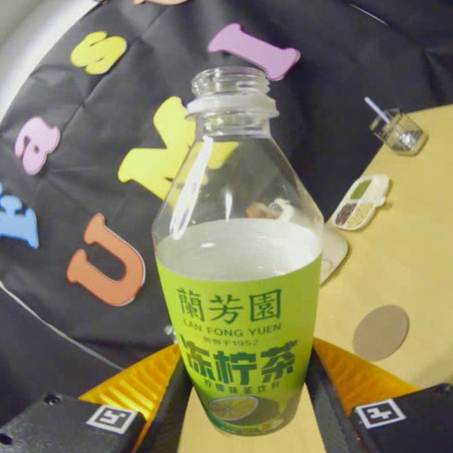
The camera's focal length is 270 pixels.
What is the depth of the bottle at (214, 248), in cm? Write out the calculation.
True size ~ 5.5 cm
Edges: (154, 244), (319, 257)
Size in the image = sqrt((319 - 154)**2 + (257 - 244)**2) = 166 px
Depth = focal length * true size / size in the image = 270 * 5.5 / 166 = 8.9 cm
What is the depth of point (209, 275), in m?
0.079
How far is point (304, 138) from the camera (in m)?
0.756
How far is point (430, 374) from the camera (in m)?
0.204
